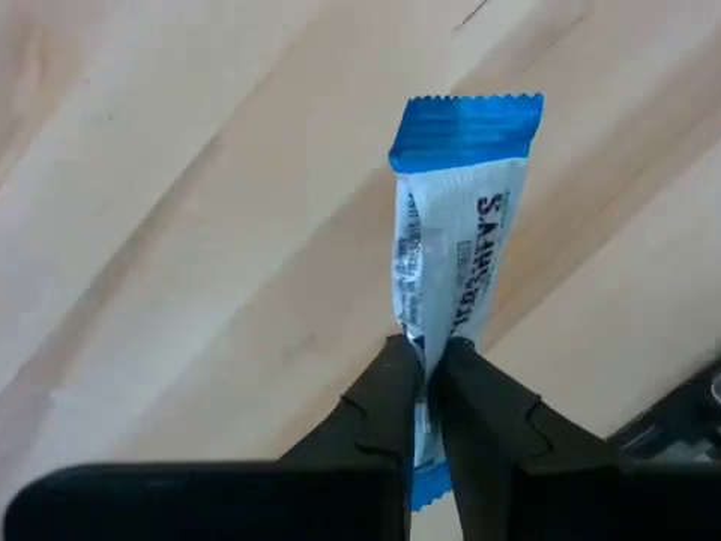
[request] Which is closer to the camera if you compare the light blue-and-white candy bar near [454, 256] and the point at [177, 152]?
[reply] the light blue-and-white candy bar near [454, 256]
[request] The point at [484, 229] is how far from the point at [165, 104]? Use centimeters. Round it.
[reply] around 12 cm
[request] Give the depth of the point at [467, 102] relative to the camera. Use centimeters. Round it.
[reply] around 8 cm
[request] Is the point at [165, 104] less than 10 cm out from the lens? Answer yes or no.
[reply] no
[request] What's the length of the vector from the point at [206, 187] to the light blue-and-white candy bar near [454, 256]? Use centimeters. Round it.
[reply] around 11 cm
[request] Say the depth of the point at [484, 229]. Use centimeters. Round it.
[reply] around 9 cm
[request] From this vantage point, how far off is the point at [452, 329]? Use centimeters. Round it.
[reply] around 10 cm
